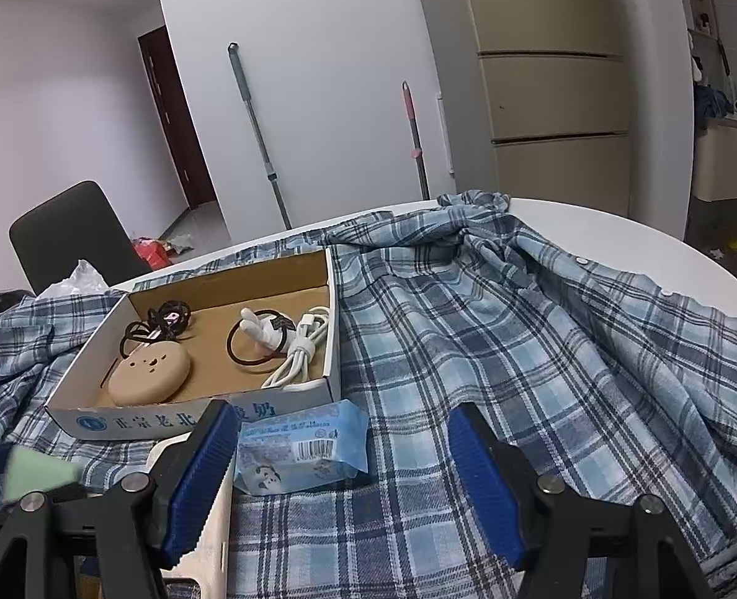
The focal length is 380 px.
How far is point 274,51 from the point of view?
1152 mm

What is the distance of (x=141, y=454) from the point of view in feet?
0.73

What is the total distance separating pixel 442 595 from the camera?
131 mm

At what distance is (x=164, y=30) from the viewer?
2843 mm

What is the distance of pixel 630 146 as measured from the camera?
0.96 m

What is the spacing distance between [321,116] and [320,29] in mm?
346

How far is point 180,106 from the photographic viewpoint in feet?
10.89

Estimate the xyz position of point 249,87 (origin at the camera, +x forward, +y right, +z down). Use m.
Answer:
(1.206, -0.424, -0.790)

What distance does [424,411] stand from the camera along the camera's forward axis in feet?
0.75

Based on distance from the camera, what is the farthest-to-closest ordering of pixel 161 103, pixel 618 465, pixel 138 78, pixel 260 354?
pixel 161 103 → pixel 138 78 → pixel 260 354 → pixel 618 465

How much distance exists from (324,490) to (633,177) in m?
1.36

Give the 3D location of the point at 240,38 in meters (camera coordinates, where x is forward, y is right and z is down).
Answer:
(1.103, -0.448, -0.967)

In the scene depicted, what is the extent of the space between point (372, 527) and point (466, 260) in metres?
0.25

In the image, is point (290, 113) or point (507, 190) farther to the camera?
point (290, 113)

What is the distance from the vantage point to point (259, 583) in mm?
144

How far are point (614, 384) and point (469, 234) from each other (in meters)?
0.18

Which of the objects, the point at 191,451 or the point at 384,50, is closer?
the point at 191,451
